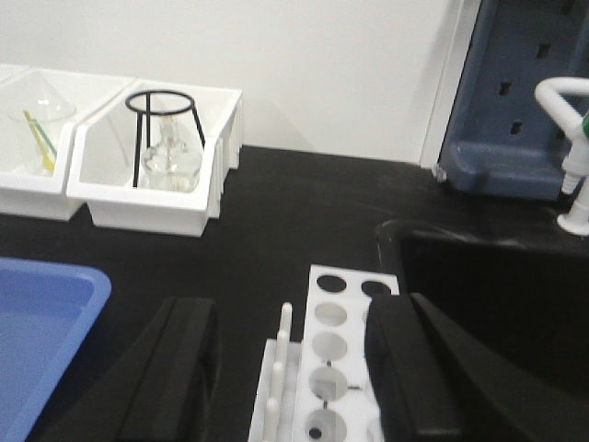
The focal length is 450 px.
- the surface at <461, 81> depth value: 67.0cm
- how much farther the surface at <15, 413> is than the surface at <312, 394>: 7.5cm
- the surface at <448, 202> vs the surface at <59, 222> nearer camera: the surface at <59, 222>
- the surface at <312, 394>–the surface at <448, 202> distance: 46.1cm
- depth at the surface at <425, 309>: 10.7cm
